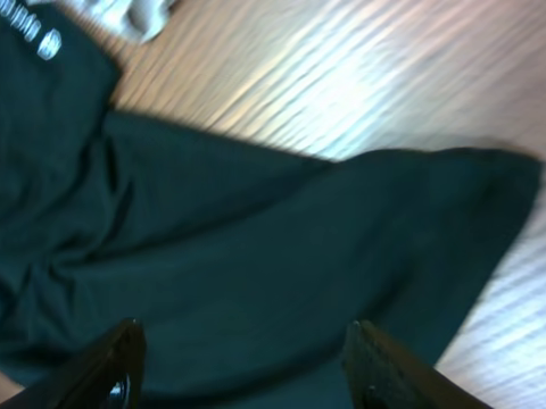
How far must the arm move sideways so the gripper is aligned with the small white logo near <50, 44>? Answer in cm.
The off-center distance of the small white logo near <50, 44> from the gripper centerline is 17.3 centimetres to the left.
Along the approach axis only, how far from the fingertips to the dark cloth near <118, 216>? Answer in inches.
In the gripper's forward direction, the gap from the tips to the dark cloth near <118, 216> measures 9.1 inches.
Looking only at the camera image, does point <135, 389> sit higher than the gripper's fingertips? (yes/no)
No.
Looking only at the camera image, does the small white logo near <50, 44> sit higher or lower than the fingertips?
In the camera image, the small white logo near <50, 44> appears higher than the fingertips.
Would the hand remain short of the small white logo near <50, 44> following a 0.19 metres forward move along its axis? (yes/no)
Yes
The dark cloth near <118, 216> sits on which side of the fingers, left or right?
To center on the dark cloth near <118, 216>, the arm must translate left.
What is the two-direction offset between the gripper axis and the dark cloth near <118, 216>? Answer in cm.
To line the gripper up with the dark cloth near <118, 216> in its own frame, it should move 11.7 centimetres to the left and 8.1 centimetres down.
